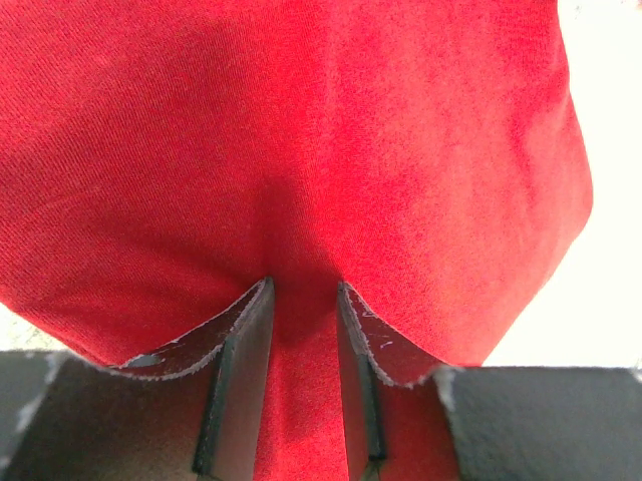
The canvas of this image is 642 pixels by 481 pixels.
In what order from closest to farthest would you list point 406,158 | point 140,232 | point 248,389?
point 248,389, point 140,232, point 406,158

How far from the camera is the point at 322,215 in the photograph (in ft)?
0.465

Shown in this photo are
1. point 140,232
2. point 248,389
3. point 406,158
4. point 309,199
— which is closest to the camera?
point 248,389

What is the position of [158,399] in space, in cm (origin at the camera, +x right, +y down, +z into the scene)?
(-1.9, 1.8, 4.6)

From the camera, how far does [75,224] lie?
0.354 ft

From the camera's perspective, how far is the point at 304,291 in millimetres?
146

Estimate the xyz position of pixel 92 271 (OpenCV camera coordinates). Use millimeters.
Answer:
(-65, 8, 111)

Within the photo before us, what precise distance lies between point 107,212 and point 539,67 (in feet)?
0.677

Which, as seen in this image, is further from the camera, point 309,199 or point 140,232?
point 309,199

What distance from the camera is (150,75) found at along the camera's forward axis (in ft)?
0.368

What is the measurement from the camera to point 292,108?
13.2 centimetres

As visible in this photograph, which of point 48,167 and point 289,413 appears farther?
point 289,413

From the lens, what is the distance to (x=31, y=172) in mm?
102

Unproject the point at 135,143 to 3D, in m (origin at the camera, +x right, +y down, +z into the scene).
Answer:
(-0.053, -0.029, 0.113)

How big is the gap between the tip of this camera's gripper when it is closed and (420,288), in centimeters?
5.3

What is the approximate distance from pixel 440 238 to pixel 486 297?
0.156ft

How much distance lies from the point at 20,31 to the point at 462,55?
16.2 centimetres

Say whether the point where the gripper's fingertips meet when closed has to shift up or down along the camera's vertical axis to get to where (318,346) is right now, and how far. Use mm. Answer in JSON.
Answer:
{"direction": "down", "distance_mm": 23}

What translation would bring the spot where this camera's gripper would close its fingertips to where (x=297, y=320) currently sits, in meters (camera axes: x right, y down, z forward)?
(-0.002, 0.011, -0.001)

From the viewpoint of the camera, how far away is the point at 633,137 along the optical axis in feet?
1.082

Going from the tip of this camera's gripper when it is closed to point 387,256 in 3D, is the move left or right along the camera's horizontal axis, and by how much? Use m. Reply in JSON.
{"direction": "right", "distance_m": 0.033}

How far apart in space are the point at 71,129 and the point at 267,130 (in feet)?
0.183

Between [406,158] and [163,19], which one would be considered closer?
[163,19]

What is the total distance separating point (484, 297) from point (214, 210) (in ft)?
0.458

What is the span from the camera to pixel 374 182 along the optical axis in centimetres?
15.2

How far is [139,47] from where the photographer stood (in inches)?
4.30

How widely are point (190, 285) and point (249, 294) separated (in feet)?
0.064
